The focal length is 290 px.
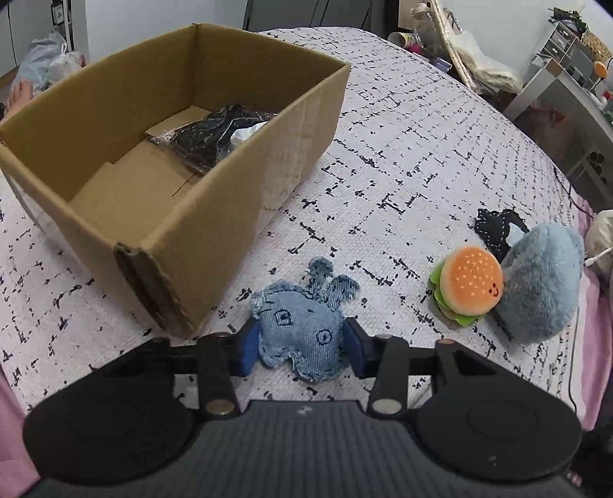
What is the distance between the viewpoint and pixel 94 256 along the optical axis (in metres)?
0.09

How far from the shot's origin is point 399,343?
94 mm

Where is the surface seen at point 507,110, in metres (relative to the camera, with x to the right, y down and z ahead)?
(0.603, -0.430, 0.604)

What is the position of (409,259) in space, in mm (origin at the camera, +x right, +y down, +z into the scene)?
(77, 3, 199)

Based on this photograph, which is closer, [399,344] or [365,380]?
[399,344]

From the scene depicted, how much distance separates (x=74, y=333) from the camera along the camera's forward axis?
0.406 feet

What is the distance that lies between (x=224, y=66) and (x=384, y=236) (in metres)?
0.20

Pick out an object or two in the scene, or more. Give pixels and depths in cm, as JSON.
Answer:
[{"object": "cardboard box", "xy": [215, 214], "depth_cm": 9.8}, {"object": "small black cloth", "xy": [494, 226], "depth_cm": 21.4}, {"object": "burger plush", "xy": [469, 283], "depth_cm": 16.2}, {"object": "blue denim soft toy", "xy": [302, 326], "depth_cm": 14.0}, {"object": "fluffy blue-grey plush", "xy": [540, 283], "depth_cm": 13.4}, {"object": "white bedspread", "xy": [402, 153], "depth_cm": 27.4}]

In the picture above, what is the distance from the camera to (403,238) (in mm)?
210

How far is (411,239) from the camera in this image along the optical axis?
210mm

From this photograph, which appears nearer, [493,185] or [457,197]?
[457,197]

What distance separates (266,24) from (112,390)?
1686mm

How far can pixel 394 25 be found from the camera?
2.013ft

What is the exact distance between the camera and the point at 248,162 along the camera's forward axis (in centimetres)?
10.4

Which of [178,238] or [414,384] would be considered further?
[414,384]

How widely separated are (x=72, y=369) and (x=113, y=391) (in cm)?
10.3

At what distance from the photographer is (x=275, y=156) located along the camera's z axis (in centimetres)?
12.9

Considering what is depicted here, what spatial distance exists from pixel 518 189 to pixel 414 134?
0.17m
